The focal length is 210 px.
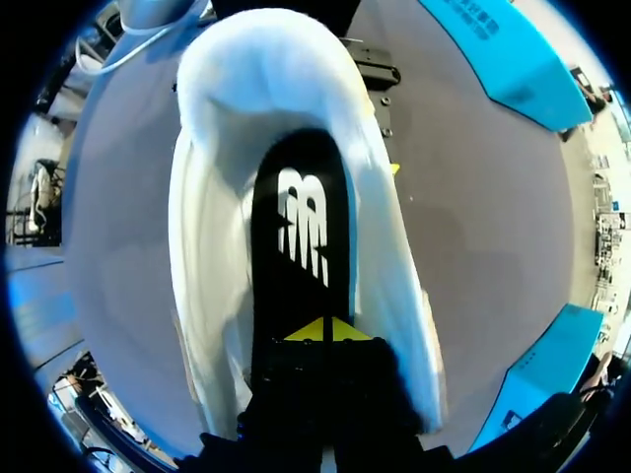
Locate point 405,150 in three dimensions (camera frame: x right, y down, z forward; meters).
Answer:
(0.062, -0.075, 0.150)

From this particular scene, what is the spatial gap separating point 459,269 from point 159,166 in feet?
0.93

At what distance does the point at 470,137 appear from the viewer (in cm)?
15.9

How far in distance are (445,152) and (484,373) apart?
0.28 m

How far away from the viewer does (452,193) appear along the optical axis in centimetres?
15.7

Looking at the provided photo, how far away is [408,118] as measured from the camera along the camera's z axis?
0.15 m

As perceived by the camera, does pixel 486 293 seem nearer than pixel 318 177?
No

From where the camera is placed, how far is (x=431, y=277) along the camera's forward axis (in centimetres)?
15.8

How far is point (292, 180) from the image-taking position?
0.10m

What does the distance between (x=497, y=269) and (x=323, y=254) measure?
7.82 inches

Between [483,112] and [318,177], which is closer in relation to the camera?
[318,177]

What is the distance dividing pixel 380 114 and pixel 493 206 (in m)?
0.16

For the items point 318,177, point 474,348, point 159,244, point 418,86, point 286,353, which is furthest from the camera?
point 474,348

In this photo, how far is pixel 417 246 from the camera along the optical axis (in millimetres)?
155

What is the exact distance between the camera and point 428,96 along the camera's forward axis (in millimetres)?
151

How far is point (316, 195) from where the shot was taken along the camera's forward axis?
0.10 metres

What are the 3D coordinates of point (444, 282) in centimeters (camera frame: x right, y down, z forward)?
(10.1, 3.5, 16.0)
